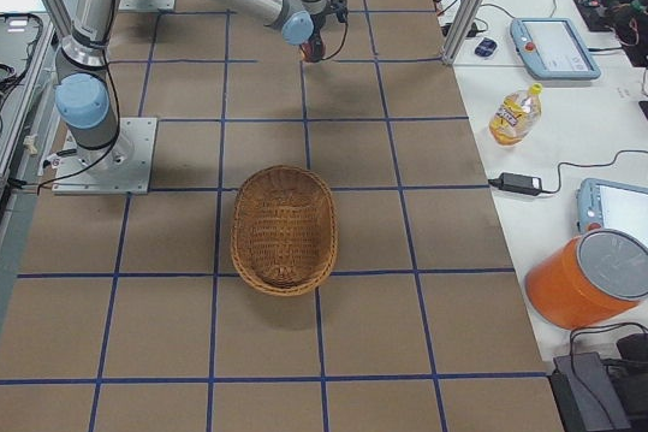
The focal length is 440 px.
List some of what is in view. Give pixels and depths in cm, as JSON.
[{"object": "wicker basket", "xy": [285, 232], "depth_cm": 109.2}, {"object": "black power adapter", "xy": [528, 184], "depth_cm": 124.7}, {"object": "dark blue checkered pouch", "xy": [486, 47], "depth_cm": 152.0}, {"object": "orange drink bottle", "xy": [518, 112], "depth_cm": 125.2}, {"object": "aluminium frame post", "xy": [469, 17], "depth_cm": 126.2}, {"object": "orange round container", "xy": [593, 278], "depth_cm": 91.4}]
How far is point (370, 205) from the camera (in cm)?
115.1
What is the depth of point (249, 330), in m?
1.00
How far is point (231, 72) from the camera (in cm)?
139.2
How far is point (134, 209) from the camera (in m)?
1.15
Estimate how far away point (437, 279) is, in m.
1.05
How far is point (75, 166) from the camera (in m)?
1.19
